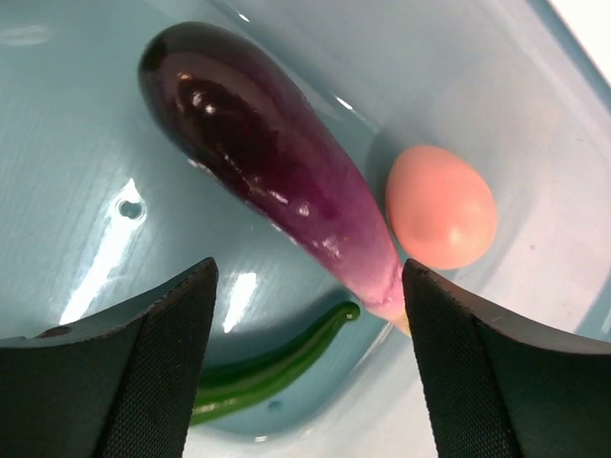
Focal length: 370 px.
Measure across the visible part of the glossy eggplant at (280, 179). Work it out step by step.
Actual size: about 3.9 cm
Edges: (253, 207), (329, 131)
Size in the image = sqrt((329 - 253)^2 + (207 - 131)^2) = 107 px
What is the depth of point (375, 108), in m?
0.172
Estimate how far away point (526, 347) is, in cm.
6.3
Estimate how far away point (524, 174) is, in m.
0.206
